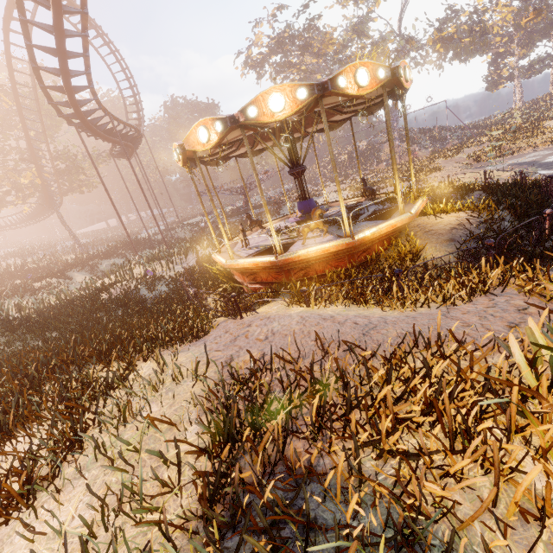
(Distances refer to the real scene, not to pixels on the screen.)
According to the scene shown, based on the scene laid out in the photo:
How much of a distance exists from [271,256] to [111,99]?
92.2 m

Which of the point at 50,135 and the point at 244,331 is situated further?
the point at 50,135

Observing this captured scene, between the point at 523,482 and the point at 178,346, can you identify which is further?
the point at 178,346

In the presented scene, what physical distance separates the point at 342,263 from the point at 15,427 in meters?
7.13

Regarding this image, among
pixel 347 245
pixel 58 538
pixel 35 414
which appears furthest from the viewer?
pixel 347 245

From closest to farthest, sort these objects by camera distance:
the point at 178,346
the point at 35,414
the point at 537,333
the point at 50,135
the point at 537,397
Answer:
1. the point at 537,397
2. the point at 537,333
3. the point at 35,414
4. the point at 178,346
5. the point at 50,135

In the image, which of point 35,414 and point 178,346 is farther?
point 178,346

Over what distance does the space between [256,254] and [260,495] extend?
7778 mm

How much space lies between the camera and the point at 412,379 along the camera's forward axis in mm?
2609

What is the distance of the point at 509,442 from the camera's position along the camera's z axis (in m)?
2.12

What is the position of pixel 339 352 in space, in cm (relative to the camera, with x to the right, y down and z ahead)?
(87, 107, 385)

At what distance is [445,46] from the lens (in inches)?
1927

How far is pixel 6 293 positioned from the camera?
18422mm

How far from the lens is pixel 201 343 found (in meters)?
5.81

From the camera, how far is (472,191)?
37.4 feet

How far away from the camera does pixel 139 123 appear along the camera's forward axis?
33406 millimetres

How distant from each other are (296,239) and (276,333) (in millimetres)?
4798

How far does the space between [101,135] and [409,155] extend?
17.7 m

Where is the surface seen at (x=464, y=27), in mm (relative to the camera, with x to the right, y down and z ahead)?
(34919, -46318, 51375)

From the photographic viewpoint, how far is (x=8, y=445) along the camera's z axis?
3586 millimetres

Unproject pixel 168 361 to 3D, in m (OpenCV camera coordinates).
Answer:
(-1.95, 1.53, 4.97)

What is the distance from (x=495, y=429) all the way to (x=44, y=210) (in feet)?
158

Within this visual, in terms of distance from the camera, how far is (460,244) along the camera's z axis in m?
6.91
